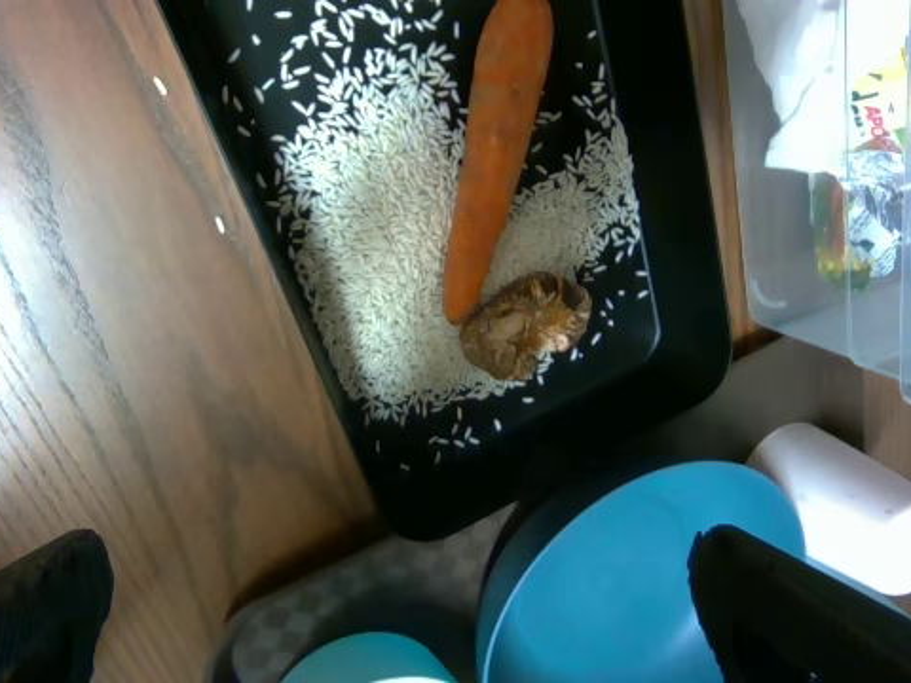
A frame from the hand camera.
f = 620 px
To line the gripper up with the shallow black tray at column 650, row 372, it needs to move 132 mm right.
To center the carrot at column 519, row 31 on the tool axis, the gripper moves 44 mm right and 76 mm up.
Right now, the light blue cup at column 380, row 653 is 240 mm from the gripper tips.
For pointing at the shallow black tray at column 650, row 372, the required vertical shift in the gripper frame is down.
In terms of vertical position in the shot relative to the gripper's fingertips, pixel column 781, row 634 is further down.
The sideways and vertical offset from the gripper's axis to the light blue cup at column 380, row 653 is 11 mm left and 199 mm down.
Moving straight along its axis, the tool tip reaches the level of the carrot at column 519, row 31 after 192 mm.
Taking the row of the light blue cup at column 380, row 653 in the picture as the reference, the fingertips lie above it.
